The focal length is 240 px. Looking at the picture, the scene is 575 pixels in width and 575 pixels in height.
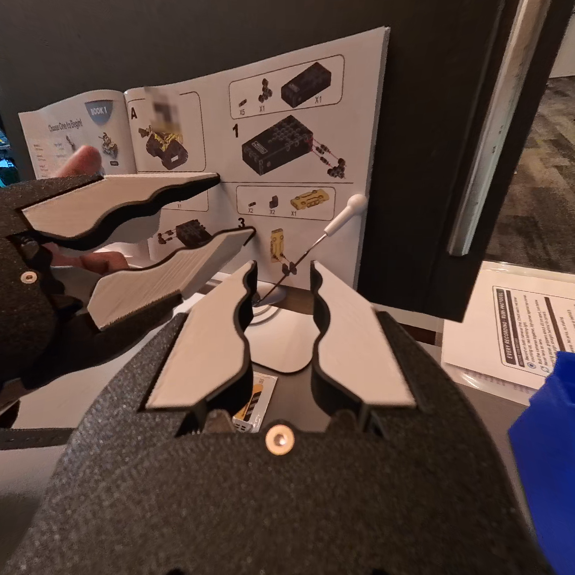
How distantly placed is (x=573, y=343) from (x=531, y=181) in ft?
8.317

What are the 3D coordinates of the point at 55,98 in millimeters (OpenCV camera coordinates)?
(-204, -167, 212)

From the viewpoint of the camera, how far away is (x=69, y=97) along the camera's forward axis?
199 millimetres

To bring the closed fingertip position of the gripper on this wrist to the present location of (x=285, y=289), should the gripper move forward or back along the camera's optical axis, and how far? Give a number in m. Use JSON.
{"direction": "forward", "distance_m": 0.019}

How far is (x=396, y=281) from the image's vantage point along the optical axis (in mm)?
138

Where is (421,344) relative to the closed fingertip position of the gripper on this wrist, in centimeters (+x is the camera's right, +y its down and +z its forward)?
(15.5, 8.1, 12.6)

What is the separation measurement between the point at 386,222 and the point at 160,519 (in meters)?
0.139

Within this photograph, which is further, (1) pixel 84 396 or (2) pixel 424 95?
(1) pixel 84 396

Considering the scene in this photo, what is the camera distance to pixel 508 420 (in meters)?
0.215

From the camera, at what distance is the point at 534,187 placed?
1.866 metres

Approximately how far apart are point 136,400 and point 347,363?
2.34 inches

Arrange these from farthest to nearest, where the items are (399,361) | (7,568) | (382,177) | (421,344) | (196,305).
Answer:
(421,344) > (382,177) > (196,305) > (399,361) > (7,568)

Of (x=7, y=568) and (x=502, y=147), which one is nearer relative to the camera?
(x=7, y=568)

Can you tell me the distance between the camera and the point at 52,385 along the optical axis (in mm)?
308

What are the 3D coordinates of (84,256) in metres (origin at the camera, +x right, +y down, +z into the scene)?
(-0.135, -0.021, 0.160)

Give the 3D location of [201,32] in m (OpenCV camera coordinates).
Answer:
(-0.049, -0.146, 0.139)

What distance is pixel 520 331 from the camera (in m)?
0.274

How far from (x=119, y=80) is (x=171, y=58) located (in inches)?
2.16

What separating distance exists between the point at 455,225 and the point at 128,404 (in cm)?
14.7

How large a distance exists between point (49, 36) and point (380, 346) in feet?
1.084

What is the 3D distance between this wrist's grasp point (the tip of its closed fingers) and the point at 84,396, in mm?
315

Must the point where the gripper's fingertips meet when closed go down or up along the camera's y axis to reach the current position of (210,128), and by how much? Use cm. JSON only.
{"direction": "up", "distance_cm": 8.9}

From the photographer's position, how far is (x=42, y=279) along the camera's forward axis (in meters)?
0.115

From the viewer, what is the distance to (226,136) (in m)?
0.153

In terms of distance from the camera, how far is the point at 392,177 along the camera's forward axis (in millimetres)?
122

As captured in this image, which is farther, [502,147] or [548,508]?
[548,508]

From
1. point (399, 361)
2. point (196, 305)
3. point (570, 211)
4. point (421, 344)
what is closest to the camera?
point (399, 361)
